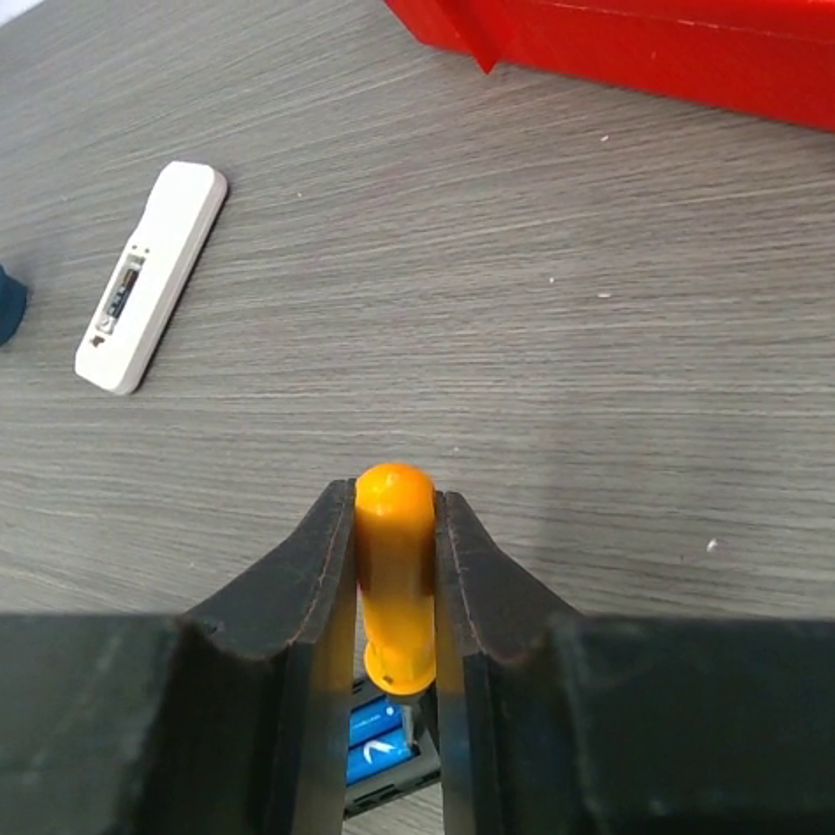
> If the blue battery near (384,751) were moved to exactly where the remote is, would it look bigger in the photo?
no
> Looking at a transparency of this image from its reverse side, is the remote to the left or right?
right
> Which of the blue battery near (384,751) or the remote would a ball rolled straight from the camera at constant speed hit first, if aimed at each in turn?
the blue battery
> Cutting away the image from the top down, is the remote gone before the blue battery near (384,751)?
yes
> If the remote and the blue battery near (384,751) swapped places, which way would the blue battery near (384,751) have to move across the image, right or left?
left
